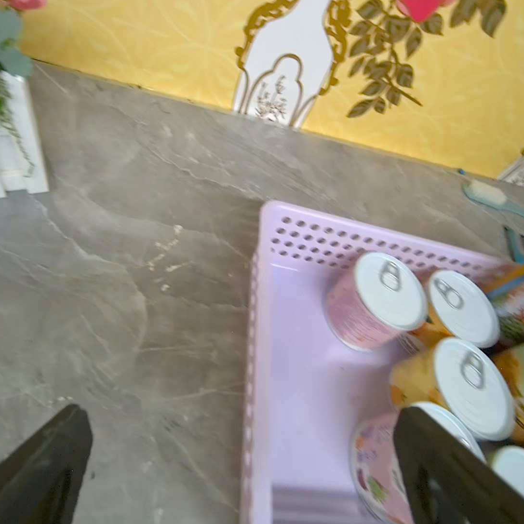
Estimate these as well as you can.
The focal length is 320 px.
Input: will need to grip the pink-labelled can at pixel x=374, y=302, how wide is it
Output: Just about 9.4 cm.
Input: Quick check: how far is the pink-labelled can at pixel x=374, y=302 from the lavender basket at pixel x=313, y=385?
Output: Around 9.0 cm, point to point.
